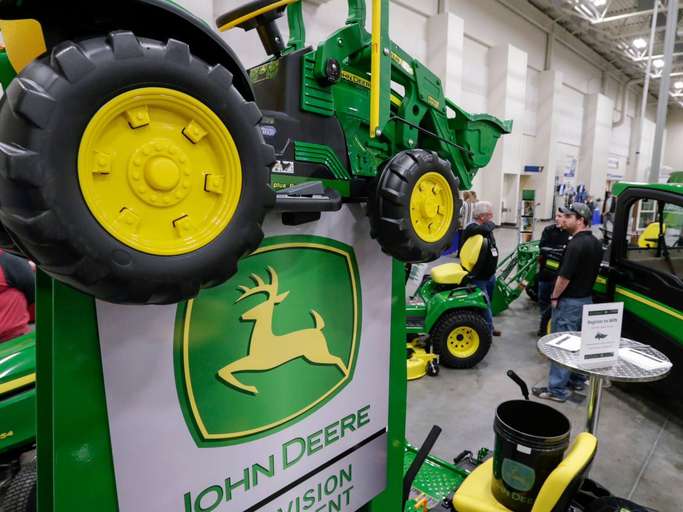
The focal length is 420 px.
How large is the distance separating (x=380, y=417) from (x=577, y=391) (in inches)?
132

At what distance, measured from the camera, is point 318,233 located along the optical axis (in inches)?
53.3

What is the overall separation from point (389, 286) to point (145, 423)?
0.92m

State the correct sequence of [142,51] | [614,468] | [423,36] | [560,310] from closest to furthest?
[142,51] → [614,468] → [560,310] → [423,36]

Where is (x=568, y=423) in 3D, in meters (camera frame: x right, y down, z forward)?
(1.13, 0.83, 1.99)

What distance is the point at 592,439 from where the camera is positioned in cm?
176

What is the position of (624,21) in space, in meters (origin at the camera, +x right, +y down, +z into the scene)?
(10.00, -8.28, 13.93)

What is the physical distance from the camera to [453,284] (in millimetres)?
4729

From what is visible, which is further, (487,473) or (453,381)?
(453,381)

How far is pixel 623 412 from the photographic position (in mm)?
3659

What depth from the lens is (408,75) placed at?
1582 mm

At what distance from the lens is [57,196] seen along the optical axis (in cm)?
68

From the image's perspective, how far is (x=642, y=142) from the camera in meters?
25.6

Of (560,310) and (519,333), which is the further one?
(519,333)

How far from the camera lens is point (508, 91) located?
45.6ft

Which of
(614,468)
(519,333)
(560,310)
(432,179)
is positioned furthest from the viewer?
(519,333)

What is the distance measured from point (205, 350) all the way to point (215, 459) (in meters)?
0.31

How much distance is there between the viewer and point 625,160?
2408 centimetres

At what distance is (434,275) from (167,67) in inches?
167

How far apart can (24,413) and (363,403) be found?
1.97m

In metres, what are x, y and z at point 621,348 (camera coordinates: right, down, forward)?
(1.75, 0.58, 2.47)

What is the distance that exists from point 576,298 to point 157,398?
3.81 metres

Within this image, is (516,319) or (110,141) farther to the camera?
(516,319)
